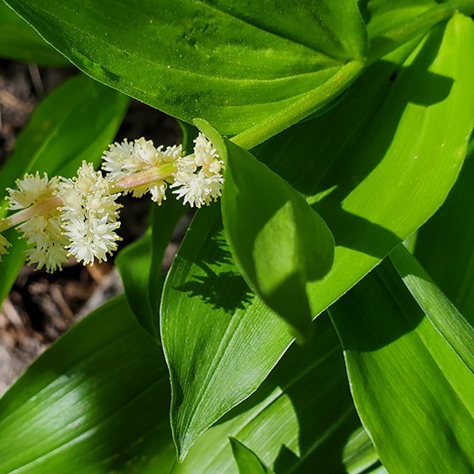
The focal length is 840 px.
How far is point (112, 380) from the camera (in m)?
0.249
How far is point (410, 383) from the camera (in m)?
0.214
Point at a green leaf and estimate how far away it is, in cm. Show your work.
Location: (347, 190)
Endpoints: (173, 431), (473, 28)
Apparent size = √((473 - 173)² + (431 - 28)²) = 502 px
Real size ≈ 12.5 cm
Depth = focal length × real size / apparent size = 840 × 12.5 / 502 = 20.9 cm
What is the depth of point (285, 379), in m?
0.245
